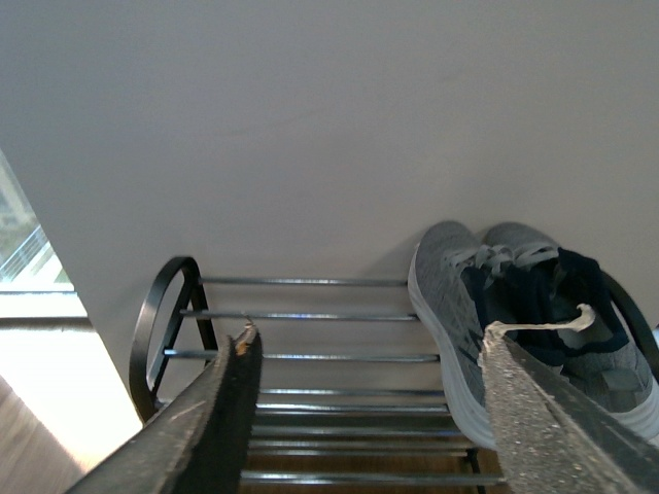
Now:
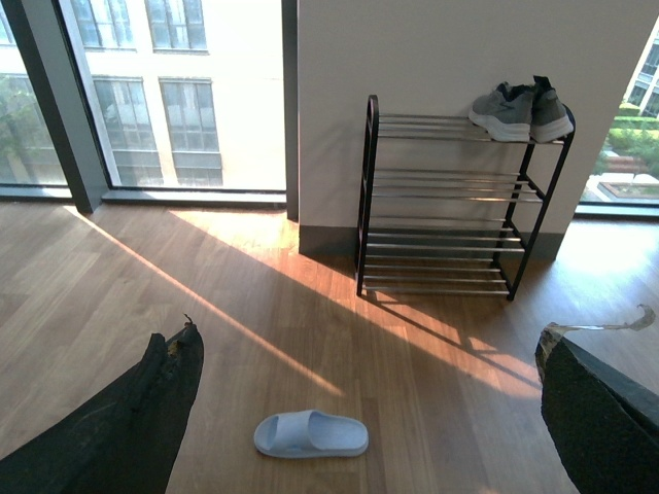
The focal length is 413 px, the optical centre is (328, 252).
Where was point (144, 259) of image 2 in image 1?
hidden
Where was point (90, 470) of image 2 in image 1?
on the gripper
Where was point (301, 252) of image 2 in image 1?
hidden
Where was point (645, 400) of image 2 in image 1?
on the gripper
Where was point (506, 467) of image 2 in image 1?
out of view
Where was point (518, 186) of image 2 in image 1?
hidden
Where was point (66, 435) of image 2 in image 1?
on the gripper
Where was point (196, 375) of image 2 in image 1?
on the gripper
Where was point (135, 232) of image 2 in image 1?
hidden
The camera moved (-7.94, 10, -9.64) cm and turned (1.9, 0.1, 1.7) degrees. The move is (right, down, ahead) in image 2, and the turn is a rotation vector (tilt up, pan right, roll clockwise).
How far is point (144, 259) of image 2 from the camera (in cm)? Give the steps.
Match in image 1: hidden, so can't triangulate
Depth ≈ 132.7 cm
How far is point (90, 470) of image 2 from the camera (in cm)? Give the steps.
Match in image 1: it moves with the camera, so can't triangulate
Depth ≈ 6.0 cm
